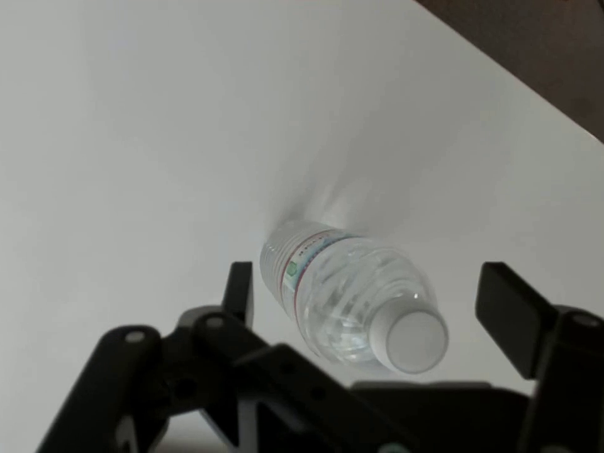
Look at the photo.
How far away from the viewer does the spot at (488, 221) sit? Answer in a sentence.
The camera's distance to the spot at (488, 221) comes out to 39 cm.

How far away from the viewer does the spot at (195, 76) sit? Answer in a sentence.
The camera's distance to the spot at (195, 76) comes out to 33 cm.

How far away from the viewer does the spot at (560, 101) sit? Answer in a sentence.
The camera's distance to the spot at (560, 101) comes out to 129 cm.

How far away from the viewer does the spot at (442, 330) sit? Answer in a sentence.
The camera's distance to the spot at (442, 330) comes out to 16 cm.

